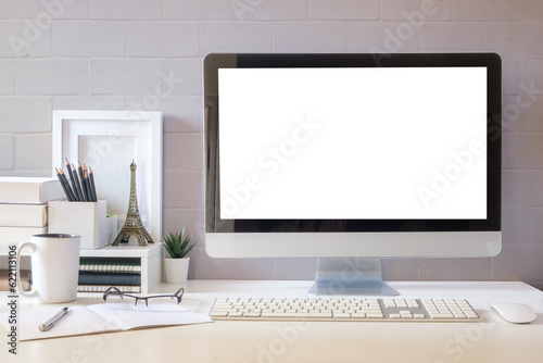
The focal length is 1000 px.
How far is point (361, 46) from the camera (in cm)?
211.1
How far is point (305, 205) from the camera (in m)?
1.905
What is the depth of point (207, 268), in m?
2.136
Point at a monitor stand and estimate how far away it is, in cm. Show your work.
Pixel: (350, 277)
Endpoints: (316, 275), (398, 292)
Size in pixels = sqrt((398 - 316)^2 + (292 - 275)^2) = 84 px
True size ≈ 16.4 cm
Depth = focal length * true size / size in pixels = 1000 * 16.4 / 84 = 195.2 cm
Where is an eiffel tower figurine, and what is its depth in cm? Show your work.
Pixel: (133, 218)
Endpoints: (133, 160), (138, 245)
Size in pixels = sqrt((138 - 133)^2 + (245 - 160)^2) = 85 px
True size ≈ 17.3 cm
Depth = focal length * true size / size in pixels = 1000 * 17.3 / 85 = 203.5 cm
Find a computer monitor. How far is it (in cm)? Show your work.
Pixel: (351, 160)
Endpoints: (205, 160), (499, 160)
Size in pixels = 499 - 205 = 294 px
True size ≈ 56.0 cm
Depth = focal length * true size / size in pixels = 1000 * 56.0 / 294 = 190.5 cm
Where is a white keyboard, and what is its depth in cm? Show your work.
Pixel: (342, 309)
Endpoints: (212, 309), (477, 315)
Size in pixels = sqrt((477 - 212)^2 + (315 - 309)^2) = 265 px
True size ≈ 45.4 cm
Depth = focal length * true size / size in pixels = 1000 * 45.4 / 265 = 171.3 cm
